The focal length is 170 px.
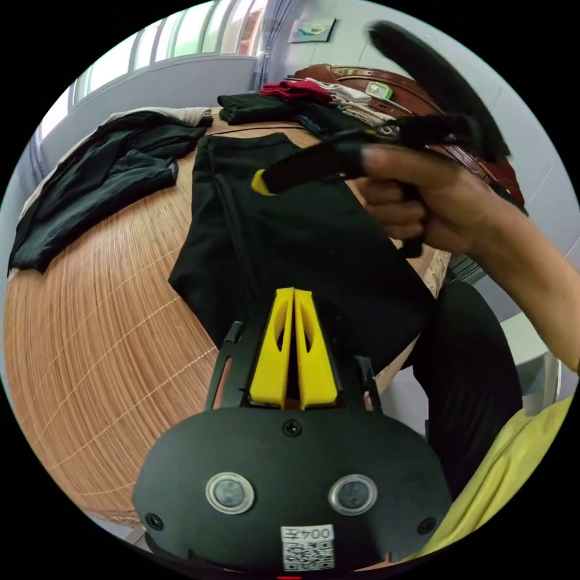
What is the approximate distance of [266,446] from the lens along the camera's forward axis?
0.040 metres

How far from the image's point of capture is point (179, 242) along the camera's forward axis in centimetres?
19.0

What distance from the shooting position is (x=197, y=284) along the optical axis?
0.148 metres

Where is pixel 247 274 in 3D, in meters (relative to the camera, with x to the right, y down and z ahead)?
(-0.044, -0.021, 0.166)

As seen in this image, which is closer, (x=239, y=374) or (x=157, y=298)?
(x=239, y=374)

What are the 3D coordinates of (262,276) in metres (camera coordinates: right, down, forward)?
(-0.029, -0.020, 0.169)

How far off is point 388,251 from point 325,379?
8.49 inches

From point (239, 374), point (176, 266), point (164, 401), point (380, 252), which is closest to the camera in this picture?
point (239, 374)

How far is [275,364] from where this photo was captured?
0.239ft

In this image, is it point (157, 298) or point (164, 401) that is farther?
point (157, 298)

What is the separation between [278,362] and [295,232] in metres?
0.170

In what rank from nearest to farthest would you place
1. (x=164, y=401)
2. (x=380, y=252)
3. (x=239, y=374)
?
1. (x=239, y=374)
2. (x=164, y=401)
3. (x=380, y=252)

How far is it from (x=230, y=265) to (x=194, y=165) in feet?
0.847

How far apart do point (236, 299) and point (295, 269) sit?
0.069m

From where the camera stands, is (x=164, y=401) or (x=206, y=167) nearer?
(x=164, y=401)

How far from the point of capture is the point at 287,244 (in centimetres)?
19.3

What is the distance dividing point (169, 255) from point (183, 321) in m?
0.093

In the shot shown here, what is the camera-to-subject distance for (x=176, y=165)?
0.260 meters

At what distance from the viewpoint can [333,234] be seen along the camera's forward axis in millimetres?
213

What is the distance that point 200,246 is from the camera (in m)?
0.165

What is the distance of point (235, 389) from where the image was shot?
62 millimetres

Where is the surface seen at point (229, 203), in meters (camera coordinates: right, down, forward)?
(-0.084, -0.125, 0.204)

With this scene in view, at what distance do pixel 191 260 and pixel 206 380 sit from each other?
119 millimetres
